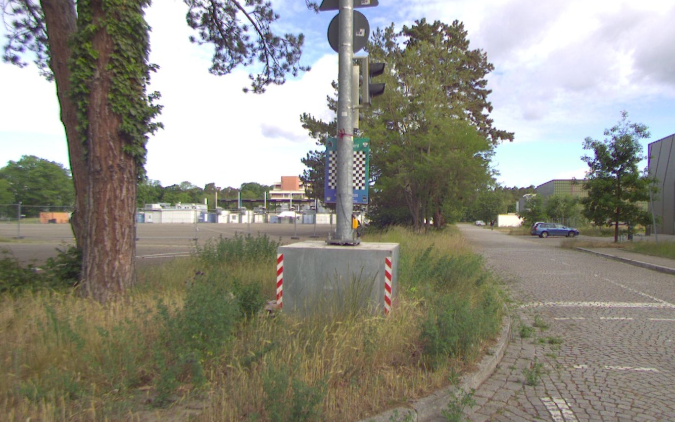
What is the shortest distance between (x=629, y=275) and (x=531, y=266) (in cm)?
352

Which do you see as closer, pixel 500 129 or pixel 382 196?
pixel 382 196

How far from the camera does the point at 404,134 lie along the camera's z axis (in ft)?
119

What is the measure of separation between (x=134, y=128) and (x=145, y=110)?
289 millimetres

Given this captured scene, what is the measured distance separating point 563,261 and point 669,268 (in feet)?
10.7

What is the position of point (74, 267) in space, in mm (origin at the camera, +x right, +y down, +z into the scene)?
(-3914, 816, 7622)

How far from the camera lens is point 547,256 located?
796 inches

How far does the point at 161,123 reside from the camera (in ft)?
24.1

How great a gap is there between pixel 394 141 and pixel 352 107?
29928 millimetres

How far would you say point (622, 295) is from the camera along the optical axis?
982 centimetres

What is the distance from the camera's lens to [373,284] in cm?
587

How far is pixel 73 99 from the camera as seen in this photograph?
6.64 meters

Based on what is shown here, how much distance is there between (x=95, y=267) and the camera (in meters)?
6.73

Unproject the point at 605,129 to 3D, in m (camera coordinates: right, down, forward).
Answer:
(16.79, -4.90, 30.80)

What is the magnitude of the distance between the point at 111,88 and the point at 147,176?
1.23 metres

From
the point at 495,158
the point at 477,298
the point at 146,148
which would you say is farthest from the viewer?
the point at 495,158

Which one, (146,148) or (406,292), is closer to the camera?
(406,292)

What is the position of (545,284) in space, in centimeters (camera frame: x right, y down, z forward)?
(494, 168, 1166)

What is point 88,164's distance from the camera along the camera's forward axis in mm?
6766

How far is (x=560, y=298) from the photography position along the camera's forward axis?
968 centimetres

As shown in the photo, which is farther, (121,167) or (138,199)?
(138,199)

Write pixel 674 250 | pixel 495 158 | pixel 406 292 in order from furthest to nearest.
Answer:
pixel 495 158, pixel 674 250, pixel 406 292

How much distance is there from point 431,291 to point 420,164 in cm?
2764
